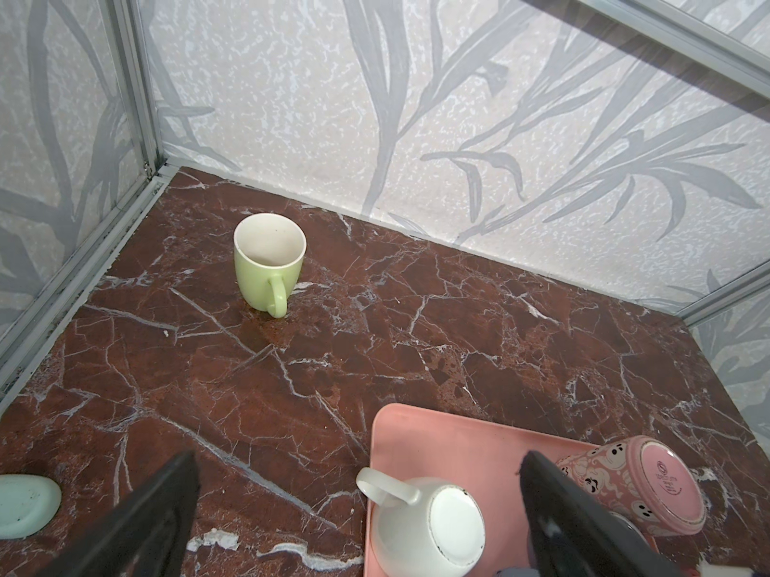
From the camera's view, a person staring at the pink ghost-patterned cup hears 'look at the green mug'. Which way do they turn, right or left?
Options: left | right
left
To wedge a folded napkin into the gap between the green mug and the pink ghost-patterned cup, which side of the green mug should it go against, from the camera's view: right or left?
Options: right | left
right
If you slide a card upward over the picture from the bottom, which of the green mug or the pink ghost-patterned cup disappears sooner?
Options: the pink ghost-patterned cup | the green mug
the pink ghost-patterned cup
